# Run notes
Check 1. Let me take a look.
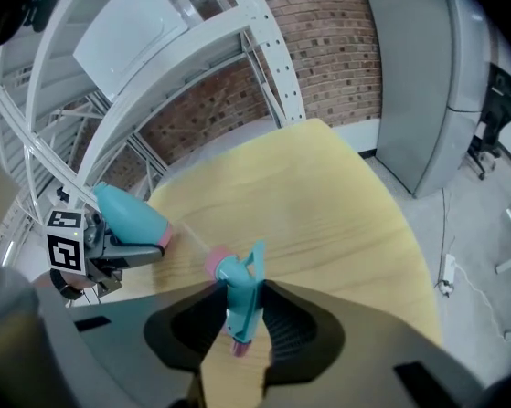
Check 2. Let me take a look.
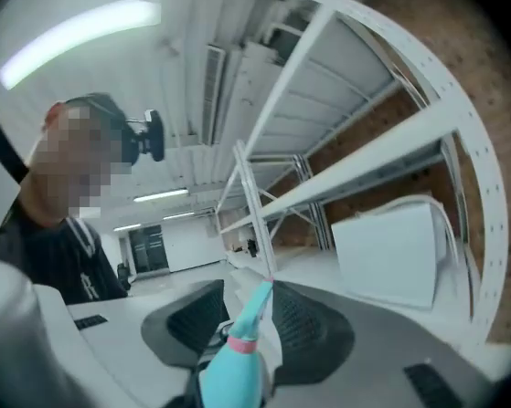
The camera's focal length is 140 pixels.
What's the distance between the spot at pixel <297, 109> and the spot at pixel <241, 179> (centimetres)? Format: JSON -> {"result_cm": 88}
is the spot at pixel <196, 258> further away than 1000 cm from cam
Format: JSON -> {"result": false}
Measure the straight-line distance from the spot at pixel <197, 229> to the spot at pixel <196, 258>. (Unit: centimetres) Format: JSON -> {"result_cm": 126}
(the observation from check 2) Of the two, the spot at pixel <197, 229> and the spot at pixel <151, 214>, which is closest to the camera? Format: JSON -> {"result": "spot at pixel <151, 214>"}
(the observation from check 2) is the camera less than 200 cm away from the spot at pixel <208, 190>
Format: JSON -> {"result": false}
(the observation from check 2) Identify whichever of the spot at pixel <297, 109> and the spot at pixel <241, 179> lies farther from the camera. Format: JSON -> {"result": "spot at pixel <241, 179>"}
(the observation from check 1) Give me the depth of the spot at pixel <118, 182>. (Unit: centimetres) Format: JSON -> {"result_cm": 113}
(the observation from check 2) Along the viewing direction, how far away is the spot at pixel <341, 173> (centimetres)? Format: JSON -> {"result_cm": 36}
